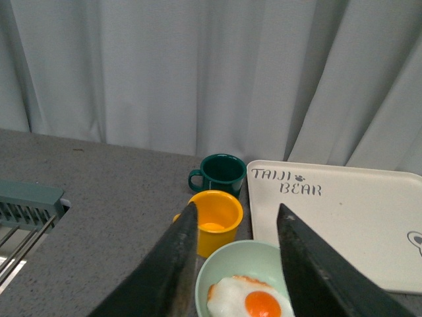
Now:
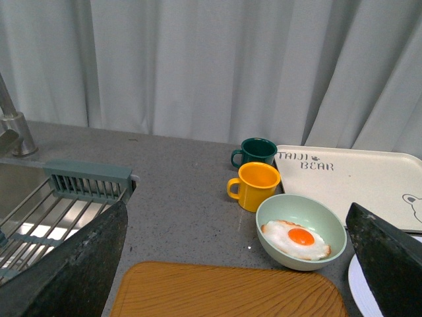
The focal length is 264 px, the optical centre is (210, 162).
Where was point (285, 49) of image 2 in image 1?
[260, 39]
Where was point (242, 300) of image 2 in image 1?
out of view
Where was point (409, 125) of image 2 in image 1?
[418, 139]
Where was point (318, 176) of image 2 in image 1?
[301, 204]
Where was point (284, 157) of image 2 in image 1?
[261, 176]
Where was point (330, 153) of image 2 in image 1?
[318, 172]
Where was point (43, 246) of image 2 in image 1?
out of view
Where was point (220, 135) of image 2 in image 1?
[185, 145]
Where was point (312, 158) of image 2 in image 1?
[296, 177]
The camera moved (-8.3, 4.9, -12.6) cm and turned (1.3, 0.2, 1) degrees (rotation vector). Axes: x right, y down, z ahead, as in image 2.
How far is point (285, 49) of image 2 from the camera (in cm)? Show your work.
Match in image 1: (260, 39)
Lens distortion: small
Without the rotation = (260, 39) rotated by (-1.3, -0.2, -1) degrees = (256, 45)
Parallax in x = 256 − 285 = -29 px
Pixels from centre = 256 − 210 = 46 px
Depth = (focal length × move right − pixels from centre × move ahead) / parallax = (264 × (-8.3) − 46 × (-12.6)) / (-29) = (-2191.2 − (-579.6)) / (-29) = -1611.6 / (-29) = 55.6 cm
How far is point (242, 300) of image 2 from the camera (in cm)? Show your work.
Match in image 1: out of view, so can't triangulate
Estimated depth ≈ 33.6 cm
